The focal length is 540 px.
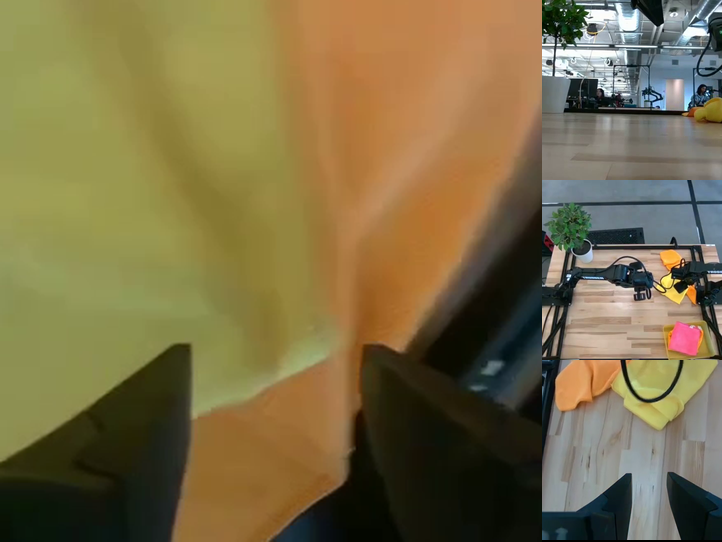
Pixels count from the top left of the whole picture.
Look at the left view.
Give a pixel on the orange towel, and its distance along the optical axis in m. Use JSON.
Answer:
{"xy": [422, 170], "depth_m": 0.155}

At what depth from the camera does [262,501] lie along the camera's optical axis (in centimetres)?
18.9

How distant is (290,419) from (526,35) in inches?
5.30

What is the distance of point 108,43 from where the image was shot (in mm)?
131

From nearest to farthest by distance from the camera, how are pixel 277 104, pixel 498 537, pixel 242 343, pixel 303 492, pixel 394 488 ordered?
pixel 498 537 < pixel 394 488 < pixel 277 104 < pixel 242 343 < pixel 303 492

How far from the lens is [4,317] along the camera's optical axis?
14.8 cm

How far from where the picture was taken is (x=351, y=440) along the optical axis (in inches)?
7.47

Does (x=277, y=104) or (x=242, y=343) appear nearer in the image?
(x=277, y=104)

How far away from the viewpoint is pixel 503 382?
19.9 cm

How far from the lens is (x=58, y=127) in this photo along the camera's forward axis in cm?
13.6

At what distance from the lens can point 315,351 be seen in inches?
6.68

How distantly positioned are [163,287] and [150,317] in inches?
0.41

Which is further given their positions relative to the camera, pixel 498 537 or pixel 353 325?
pixel 353 325

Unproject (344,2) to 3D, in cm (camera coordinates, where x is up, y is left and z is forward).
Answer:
(6.7, -1.8, 13.5)

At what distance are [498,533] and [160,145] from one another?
0.115m

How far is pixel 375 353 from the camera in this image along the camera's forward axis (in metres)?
0.103

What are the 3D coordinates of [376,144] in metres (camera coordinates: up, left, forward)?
(0.034, -0.028, 0.147)

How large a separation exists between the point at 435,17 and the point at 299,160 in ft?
0.167
